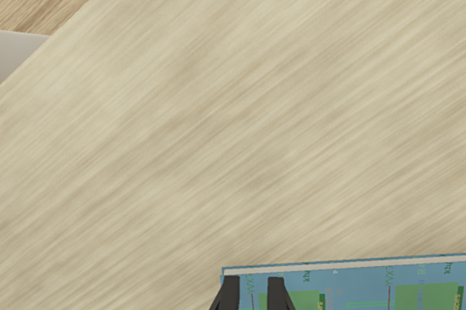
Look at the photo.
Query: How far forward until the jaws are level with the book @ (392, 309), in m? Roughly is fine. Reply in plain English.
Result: Counting only the direction the gripper points, the book @ (392, 309) is ahead of the jaw tips by 0.07 m.
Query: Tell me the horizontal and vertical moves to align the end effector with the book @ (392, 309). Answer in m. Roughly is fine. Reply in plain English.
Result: You point straight at the book @ (392, 309) after moving 0.09 m to the right and 0.07 m down.
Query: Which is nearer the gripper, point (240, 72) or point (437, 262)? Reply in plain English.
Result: Comparing distances from the fingertips to point (437, 262) and to point (240, 72), the shorter one belongs to point (240, 72).
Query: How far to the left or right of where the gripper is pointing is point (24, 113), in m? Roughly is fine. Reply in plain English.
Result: The left-right offset of point (24, 113) with respect to the end effector is 0.13 m to the left.
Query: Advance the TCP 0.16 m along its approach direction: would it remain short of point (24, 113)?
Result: Nope
